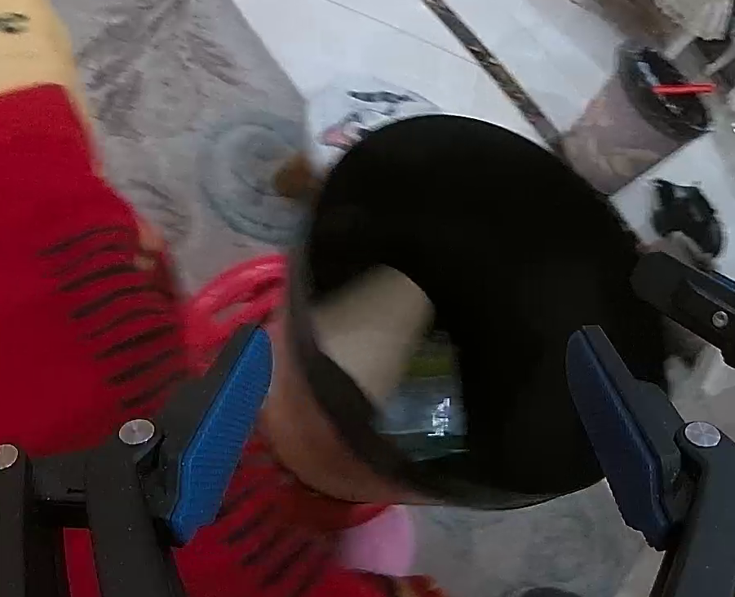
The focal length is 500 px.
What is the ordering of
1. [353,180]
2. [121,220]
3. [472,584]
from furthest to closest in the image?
[472,584] > [353,180] > [121,220]

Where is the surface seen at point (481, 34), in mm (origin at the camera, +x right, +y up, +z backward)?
(302, 706, -1196)

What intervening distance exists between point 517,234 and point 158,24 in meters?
0.87

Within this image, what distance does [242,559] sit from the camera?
0.420ft

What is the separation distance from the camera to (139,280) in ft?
0.54

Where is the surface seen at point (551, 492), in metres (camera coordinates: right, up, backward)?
(0.076, -0.086, -0.196)

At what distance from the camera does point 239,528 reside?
133 mm

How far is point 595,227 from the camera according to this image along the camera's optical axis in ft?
0.91

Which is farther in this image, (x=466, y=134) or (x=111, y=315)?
(x=466, y=134)

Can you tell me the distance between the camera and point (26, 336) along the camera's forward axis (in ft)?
0.42

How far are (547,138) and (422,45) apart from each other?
376 mm

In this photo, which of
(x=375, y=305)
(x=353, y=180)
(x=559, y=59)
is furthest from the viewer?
(x=559, y=59)

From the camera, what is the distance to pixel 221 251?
0.70 m

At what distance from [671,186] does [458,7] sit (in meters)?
0.77

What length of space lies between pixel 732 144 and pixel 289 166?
1951 mm

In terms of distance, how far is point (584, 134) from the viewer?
1005 millimetres

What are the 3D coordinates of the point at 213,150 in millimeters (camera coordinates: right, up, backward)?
(-252, 229, -756)

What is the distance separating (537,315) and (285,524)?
23.6 centimetres

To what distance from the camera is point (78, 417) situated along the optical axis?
5.00 inches

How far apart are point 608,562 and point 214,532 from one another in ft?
2.69

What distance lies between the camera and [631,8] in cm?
181.3

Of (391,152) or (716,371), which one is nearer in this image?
(391,152)

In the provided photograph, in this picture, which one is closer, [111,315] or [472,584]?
[111,315]
